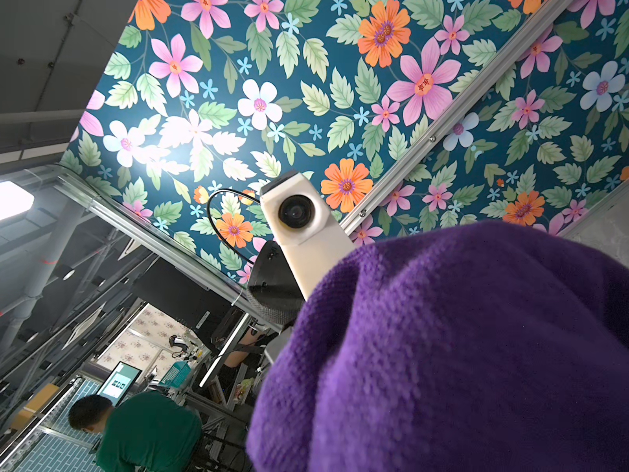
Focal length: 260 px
far object pixel <367, 54> vs pixel <262, 236> ... pixel <262, 236>
depth at pixel <236, 82> (m) ... 0.534
pixel <463, 79> camera range (m) ... 0.487
pixel <160, 121> depth (m) ... 0.581
depth of pixel <198, 117> (m) ... 0.569
